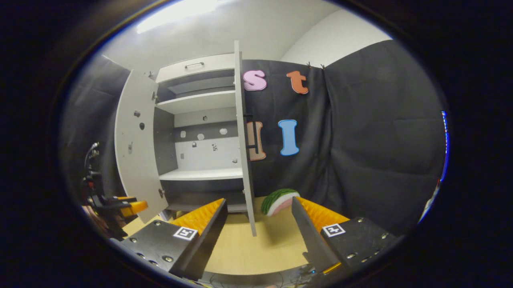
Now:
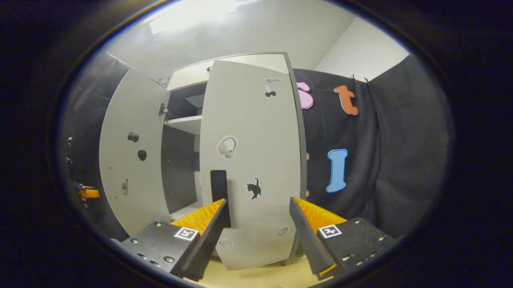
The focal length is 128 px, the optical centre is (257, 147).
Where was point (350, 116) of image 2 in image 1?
[299, 94]
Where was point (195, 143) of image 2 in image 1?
[175, 121]
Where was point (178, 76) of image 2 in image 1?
[163, 72]
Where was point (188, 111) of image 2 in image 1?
[170, 96]
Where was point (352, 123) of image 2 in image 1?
[301, 100]
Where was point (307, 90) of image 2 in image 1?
[262, 76]
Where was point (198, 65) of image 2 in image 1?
[179, 63]
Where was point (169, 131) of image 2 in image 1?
[158, 111]
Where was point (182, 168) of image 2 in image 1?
[167, 139]
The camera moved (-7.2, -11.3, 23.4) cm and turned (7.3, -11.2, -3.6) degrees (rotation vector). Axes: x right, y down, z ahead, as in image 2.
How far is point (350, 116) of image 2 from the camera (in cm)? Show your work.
Same point in image 1: (299, 94)
Lens distortion: too large to triangulate
Depth: about 69.8 cm
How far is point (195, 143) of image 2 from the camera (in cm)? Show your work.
Same point in image 1: (175, 121)
Lens distortion: too large to triangulate
Depth: about 64.5 cm
